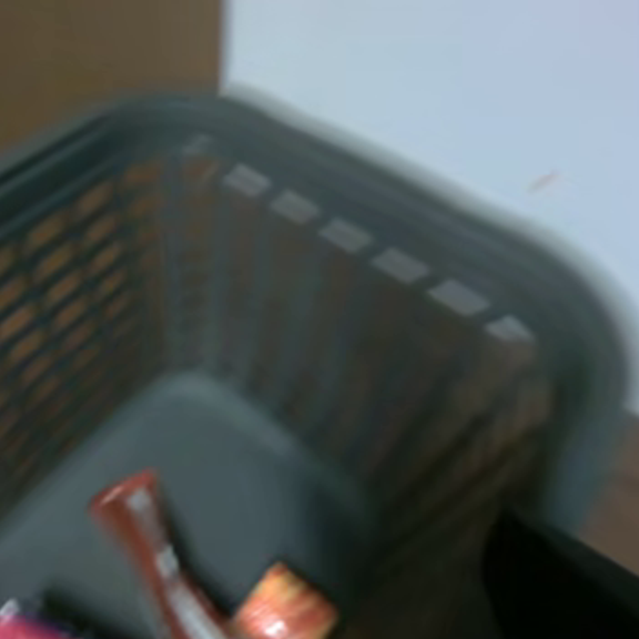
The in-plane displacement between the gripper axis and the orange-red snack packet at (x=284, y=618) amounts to 3.3cm to the right and 26.1cm down.
